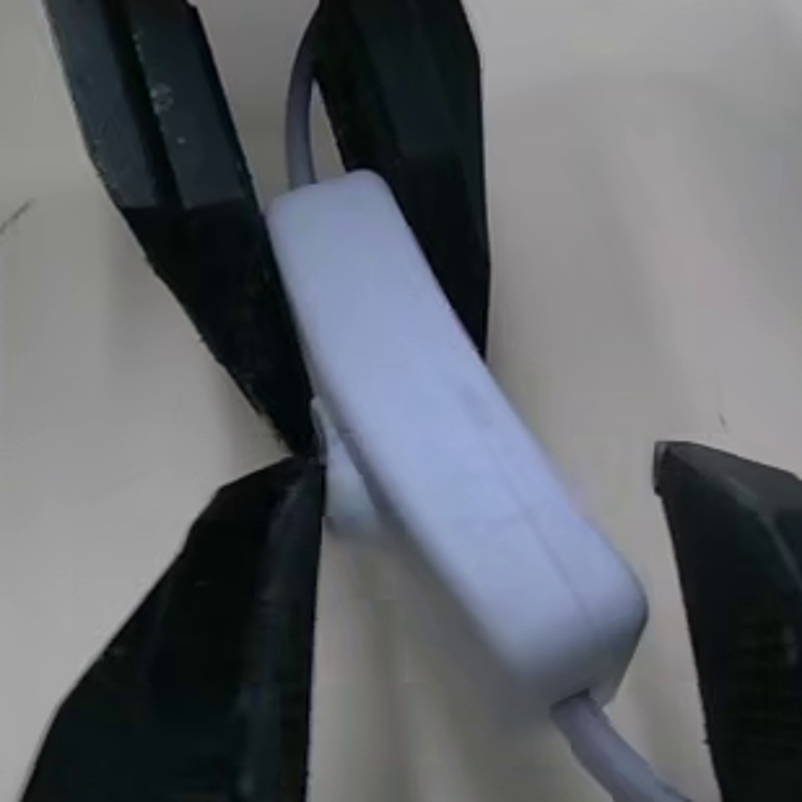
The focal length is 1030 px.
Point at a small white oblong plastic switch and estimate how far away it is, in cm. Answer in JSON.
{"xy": [546, 606], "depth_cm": 8.4}
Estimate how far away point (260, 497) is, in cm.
8.5
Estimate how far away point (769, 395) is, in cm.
18.3
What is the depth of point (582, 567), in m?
0.09
